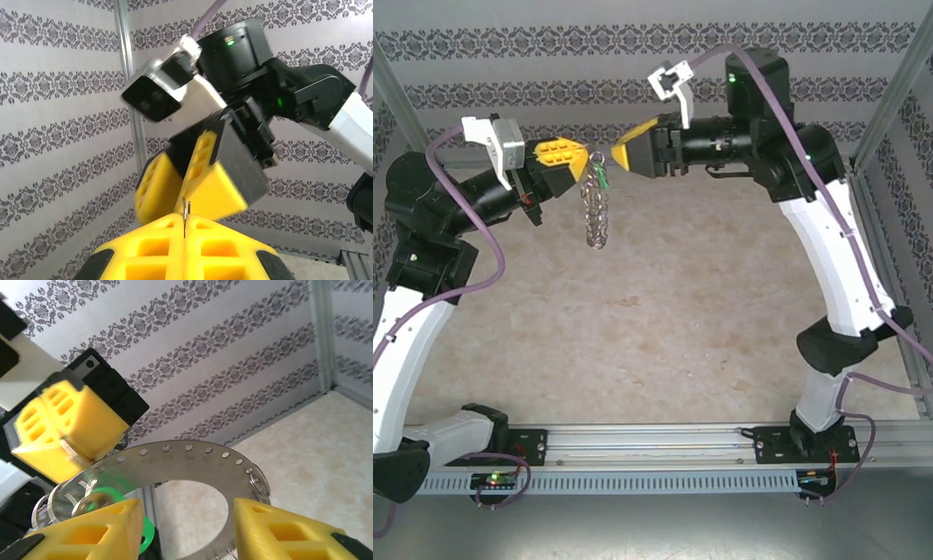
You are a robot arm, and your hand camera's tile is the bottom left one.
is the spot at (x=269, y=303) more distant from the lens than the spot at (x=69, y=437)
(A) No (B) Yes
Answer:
(B) Yes
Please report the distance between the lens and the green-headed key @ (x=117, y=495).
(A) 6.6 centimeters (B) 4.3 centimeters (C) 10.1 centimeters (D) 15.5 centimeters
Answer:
(C) 10.1 centimeters
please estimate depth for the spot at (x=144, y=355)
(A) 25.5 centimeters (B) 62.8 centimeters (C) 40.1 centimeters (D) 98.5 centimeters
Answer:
(B) 62.8 centimeters
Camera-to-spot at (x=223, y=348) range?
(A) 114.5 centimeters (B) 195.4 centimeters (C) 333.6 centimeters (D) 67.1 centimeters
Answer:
(D) 67.1 centimeters
